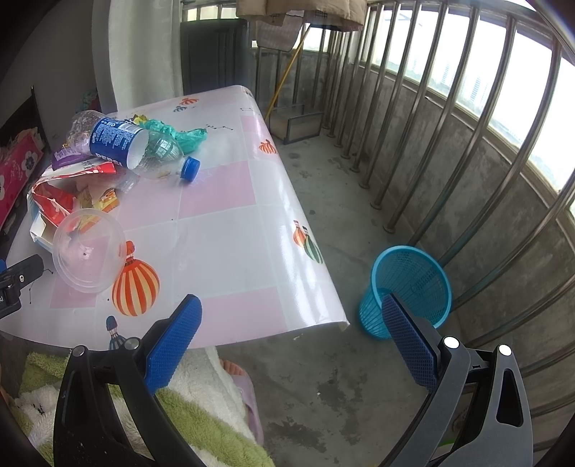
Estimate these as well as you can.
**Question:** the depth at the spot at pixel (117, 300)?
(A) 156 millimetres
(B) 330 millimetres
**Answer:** A

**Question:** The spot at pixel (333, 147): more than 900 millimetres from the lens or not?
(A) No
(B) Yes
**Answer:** B

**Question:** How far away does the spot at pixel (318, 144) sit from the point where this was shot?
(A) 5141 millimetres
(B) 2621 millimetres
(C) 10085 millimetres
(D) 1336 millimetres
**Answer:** D

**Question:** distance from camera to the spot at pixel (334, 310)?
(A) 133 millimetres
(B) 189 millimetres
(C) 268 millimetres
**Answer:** B

